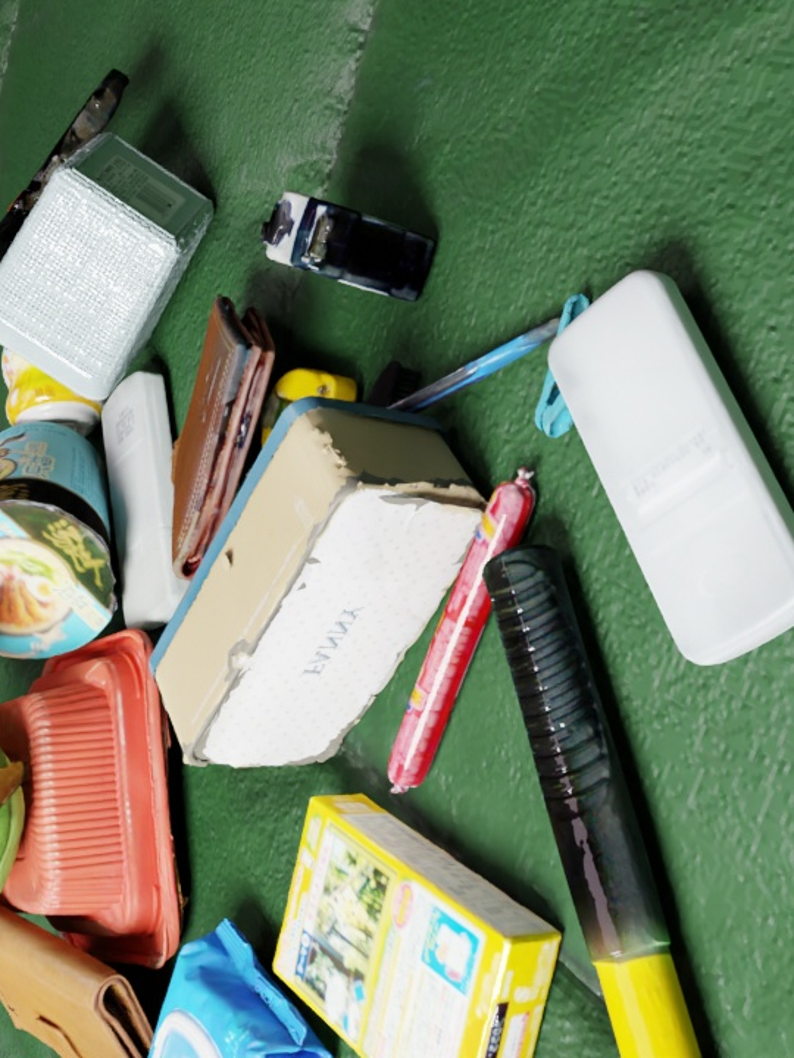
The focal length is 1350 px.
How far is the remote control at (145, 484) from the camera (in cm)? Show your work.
Opposite edges: (131, 373), (158, 628)
Physical span across the line of sight ≈ 15.0 cm
Span in pixels = sqrt((158 - 131)^2 + (628 - 373)^2) = 256 px
Distance from the camera = focal length * physical span / span in pixels = 1350 * 15.0 / 256 = 79.1 cm
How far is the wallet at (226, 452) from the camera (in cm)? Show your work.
Opposite edges: (252, 307), (178, 576)
Physical span across the line of sight ≈ 14.1 cm
Span in pixels = sqrt((252 - 178)^2 + (576 - 307)^2) = 279 px
Distance from the camera = focal length * physical span / span in pixels = 1350 * 14.1 / 279 = 68.2 cm
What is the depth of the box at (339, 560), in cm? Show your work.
Opposite edges: (410, 413), (218, 766)
Physical span across the line of sight ≈ 17.4 cm
Span in pixels = sqrt((410 - 218)^2 + (766 - 413)^2) = 402 px
Distance from the camera = focal length * physical span / span in pixels = 1350 * 17.4 / 402 = 58.4 cm
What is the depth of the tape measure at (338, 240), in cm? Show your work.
Opposite edges: (267, 220), (429, 273)
Physical span across the line of sight ≈ 7.7 cm
Span in pixels = sqrt((429 - 267)^2 + (273 - 220)^2) = 170 px
Distance from the camera = focal length * physical span / span in pixels = 1350 * 7.7 / 170 = 61.1 cm
